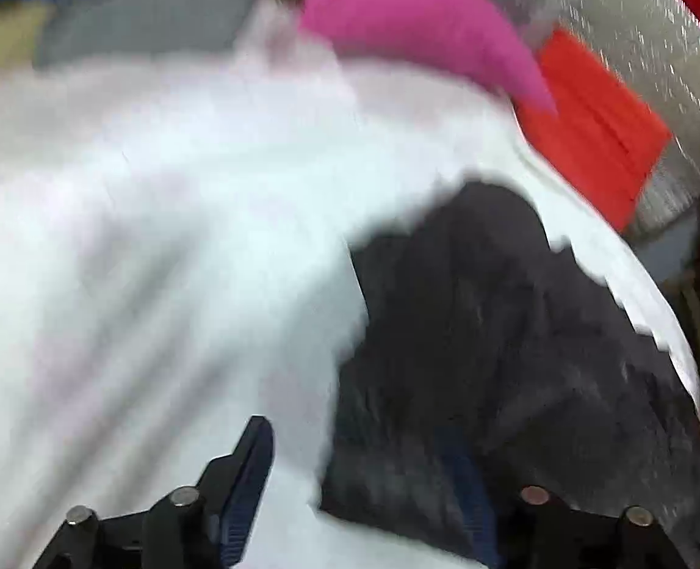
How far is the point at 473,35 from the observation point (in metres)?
0.371

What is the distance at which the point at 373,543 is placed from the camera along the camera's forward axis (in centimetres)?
17.4

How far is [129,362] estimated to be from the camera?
17.4cm

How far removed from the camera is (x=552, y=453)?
0.190 metres

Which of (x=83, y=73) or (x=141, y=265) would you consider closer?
(x=141, y=265)

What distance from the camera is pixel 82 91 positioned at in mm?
271

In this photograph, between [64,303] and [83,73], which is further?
[83,73]

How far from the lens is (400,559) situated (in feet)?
0.568

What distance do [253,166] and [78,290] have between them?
171 mm

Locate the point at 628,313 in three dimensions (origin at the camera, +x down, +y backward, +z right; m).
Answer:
(0.033, -0.473, 0.442)

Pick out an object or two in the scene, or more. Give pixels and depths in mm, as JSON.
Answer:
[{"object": "white bedsheet", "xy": [112, 275], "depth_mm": 195}, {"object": "crumpled dark grey denim garment", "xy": [509, 373], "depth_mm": 215}]

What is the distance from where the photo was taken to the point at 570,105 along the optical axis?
65.5 centimetres

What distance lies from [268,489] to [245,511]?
110mm

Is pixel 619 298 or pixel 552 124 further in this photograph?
pixel 552 124

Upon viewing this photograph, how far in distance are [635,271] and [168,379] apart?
0.814 meters

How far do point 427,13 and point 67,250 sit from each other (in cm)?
41.9

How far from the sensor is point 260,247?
25.1 centimetres

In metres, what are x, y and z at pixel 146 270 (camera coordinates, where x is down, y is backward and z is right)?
(-0.011, -0.207, -0.125)
